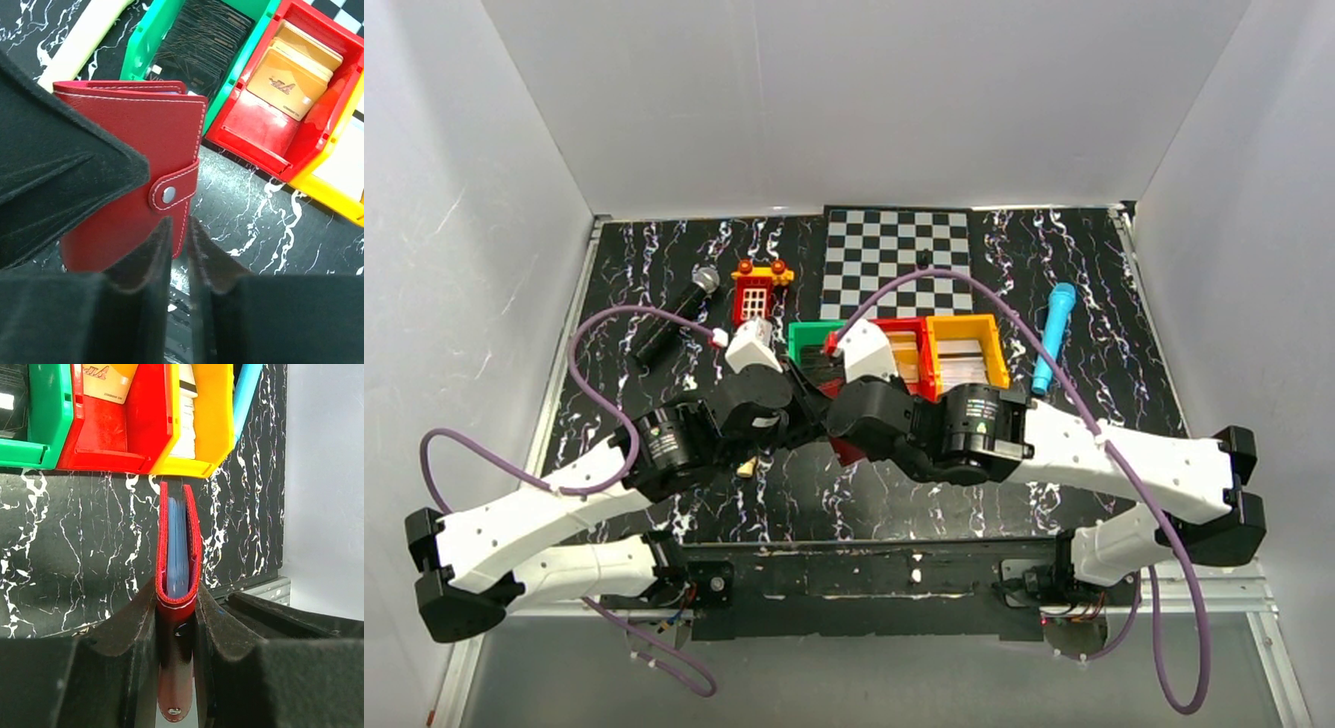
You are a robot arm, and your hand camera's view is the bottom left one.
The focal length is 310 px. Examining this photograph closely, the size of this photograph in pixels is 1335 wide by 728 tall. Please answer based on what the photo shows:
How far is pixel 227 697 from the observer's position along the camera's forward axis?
0.175 ft

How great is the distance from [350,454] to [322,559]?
232 mm

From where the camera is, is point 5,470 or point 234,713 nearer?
point 234,713

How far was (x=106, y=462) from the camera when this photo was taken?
34.1 cm

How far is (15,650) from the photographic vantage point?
32 millimetres

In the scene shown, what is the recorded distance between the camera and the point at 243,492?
0.603 meters

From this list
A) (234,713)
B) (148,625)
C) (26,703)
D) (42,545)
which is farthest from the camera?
(42,545)

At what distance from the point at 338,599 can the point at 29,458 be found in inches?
26.16

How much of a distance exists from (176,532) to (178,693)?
0.076m

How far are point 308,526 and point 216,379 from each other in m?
0.413

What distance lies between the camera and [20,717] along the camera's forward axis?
0.028 metres

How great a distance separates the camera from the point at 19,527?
318 mm

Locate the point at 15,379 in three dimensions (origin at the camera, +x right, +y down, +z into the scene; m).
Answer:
(-0.159, -0.159, 0.289)

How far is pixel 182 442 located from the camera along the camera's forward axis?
452mm

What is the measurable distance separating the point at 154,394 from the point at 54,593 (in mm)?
258

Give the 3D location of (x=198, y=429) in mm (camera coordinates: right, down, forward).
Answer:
(25, -176, 465)

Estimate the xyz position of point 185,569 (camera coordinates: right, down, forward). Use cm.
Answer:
(0.1, 0.8, 11.0)

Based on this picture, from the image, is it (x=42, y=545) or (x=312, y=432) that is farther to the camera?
(x=312, y=432)

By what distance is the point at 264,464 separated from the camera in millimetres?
650

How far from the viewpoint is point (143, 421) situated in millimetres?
374

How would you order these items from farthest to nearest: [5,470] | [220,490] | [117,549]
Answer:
[220,490] → [117,549] → [5,470]

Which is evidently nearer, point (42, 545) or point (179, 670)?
point (179, 670)

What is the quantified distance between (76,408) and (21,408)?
2.83 inches
